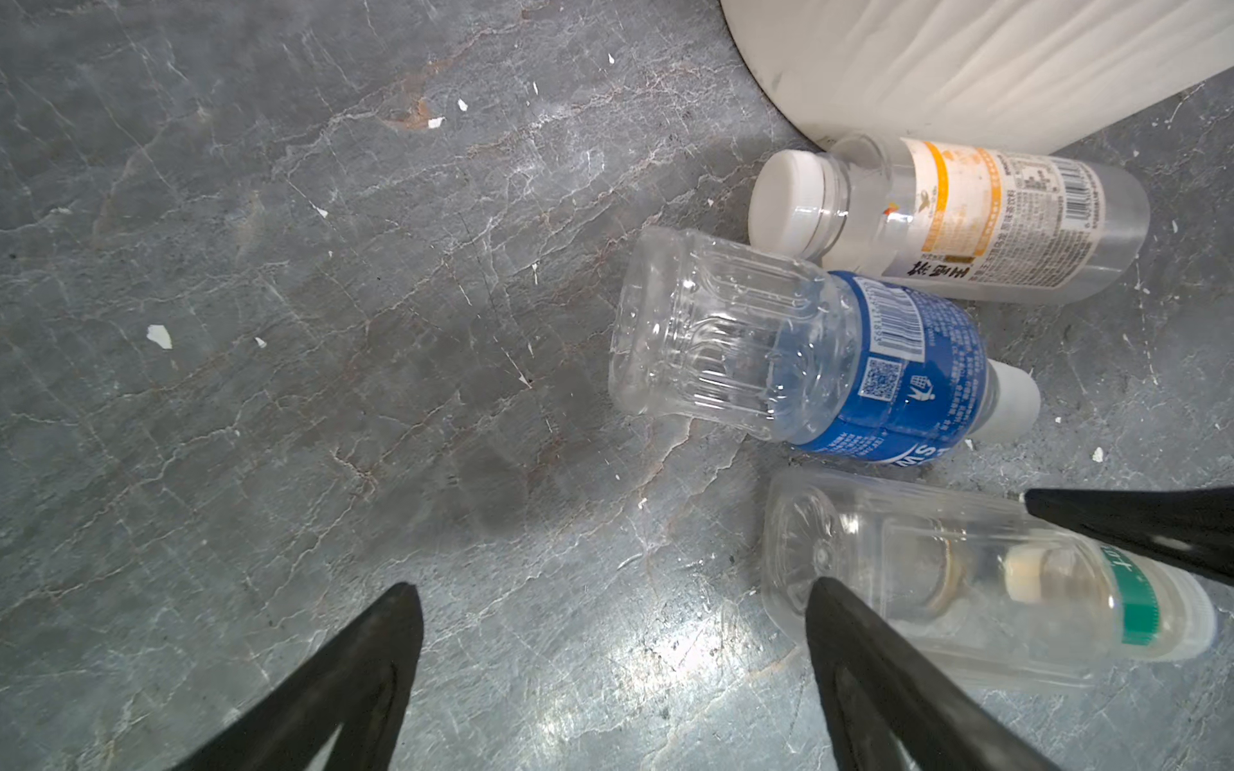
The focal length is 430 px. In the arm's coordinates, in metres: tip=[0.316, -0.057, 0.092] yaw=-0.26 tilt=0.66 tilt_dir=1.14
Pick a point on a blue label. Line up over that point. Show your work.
Blue label: pixel (910, 408)
Spot straight below the gripper: (585, 540)
Offset right in the picture ≈ 0.099 m
Offset up in the picture ≈ 0.045 m
Picture right, in the arm's axes = (cos(yaw), sin(yaw)) = (cos(-0.26), sin(-0.26)) = (0.966, -0.257)
Picture up, in the arm's axes = (-sin(yaw), cos(yaw)) = (0.257, 0.966)
Move = offset right × picture right + offset up × picture up = 0.099 × (0.966, -0.257) + 0.045 × (0.257, 0.966) = (0.107, 0.018) m
Target = tip + move = (0.316, -0.057) + (0.107, 0.018) = (0.423, -0.039) m
Distance to move = √(0.107² + 0.018²) = 0.109 m
Lined up to begin with (within 0.02 m)? 0.109 ≥ 0.02, so no
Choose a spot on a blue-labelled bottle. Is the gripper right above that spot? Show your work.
Blue-labelled bottle: pixel (837, 362)
Spot straight below the gripper: (585, 540)
Offset right in the picture ≈ 0.074 m
Offset up in the picture ≈ 0.058 m
Picture right, in the arm's axes = (cos(yaw), sin(yaw)) = (cos(-0.26), sin(-0.26)) = (0.966, -0.257)
Picture up, in the arm's axes = (-sin(yaw), cos(yaw)) = (0.257, 0.966)
Move = offset right × picture right + offset up × picture up = 0.074 × (0.966, -0.257) + 0.058 × (0.257, 0.966) = (0.086, 0.037) m
Target = tip + move = (0.316, -0.057) + (0.086, 0.037) = (0.402, -0.020) m
Distance to move = √(0.086² + 0.037²) = 0.094 m
Lined up (within 0.02 m)? 0.094 ≥ 0.02, so no
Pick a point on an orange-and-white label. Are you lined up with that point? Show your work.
Orange-and-white label: pixel (1009, 218)
Spot straight below the gripper: (585, 540)
Offset right in the picture ≈ 0.152 m
Offset up in the picture ≈ 0.111 m
Picture right, in the arm's axes = (cos(yaw), sin(yaw)) = (cos(-0.26), sin(-0.26)) = (0.966, -0.257)
Picture up, in the arm's axes = (-sin(yaw), cos(yaw)) = (0.257, 0.966)
Move = offset right × picture right + offset up × picture up = 0.152 × (0.966, -0.257) + 0.111 × (0.257, 0.966) = (0.175, 0.068) m
Target = tip + move = (0.316, -0.057) + (0.175, 0.068) = (0.491, 0.011) m
Distance to move = √(0.175² + 0.068²) = 0.188 m
Lined up (within 0.02 m)? 0.188 ≥ 0.02, so no
